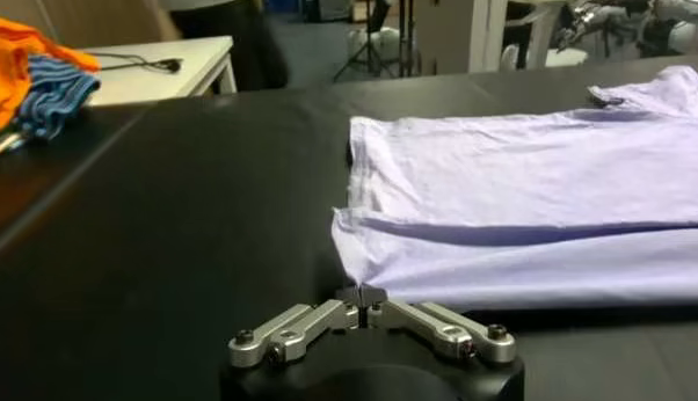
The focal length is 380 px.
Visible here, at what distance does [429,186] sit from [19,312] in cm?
32.7

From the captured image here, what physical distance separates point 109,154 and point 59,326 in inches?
11.06

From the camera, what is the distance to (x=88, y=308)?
0.847 ft

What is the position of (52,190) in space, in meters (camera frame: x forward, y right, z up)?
(0.401, -0.318, 0.011)

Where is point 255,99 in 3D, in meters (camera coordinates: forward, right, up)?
(0.595, -0.146, 0.159)

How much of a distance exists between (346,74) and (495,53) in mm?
2271

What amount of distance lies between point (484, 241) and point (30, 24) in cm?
221.9

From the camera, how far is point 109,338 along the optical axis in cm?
23.6

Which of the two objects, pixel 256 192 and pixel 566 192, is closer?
pixel 566 192

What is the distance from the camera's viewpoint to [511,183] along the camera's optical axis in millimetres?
340

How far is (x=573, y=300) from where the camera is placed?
8.95 inches

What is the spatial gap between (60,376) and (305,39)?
16.872ft

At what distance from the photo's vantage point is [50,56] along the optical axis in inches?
22.91

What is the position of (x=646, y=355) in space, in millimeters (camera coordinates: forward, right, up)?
(205, 161, -83)

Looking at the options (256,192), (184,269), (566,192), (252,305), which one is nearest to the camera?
(252,305)

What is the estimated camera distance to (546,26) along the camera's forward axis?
56.16 inches

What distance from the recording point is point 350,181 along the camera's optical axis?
35.9cm

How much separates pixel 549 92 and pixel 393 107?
225 mm

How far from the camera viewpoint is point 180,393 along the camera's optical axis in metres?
0.204

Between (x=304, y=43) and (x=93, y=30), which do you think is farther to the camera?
(x=304, y=43)

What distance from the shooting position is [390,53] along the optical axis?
356.0cm

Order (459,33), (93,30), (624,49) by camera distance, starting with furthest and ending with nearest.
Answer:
(624,49)
(93,30)
(459,33)

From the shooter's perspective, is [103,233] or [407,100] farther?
[407,100]
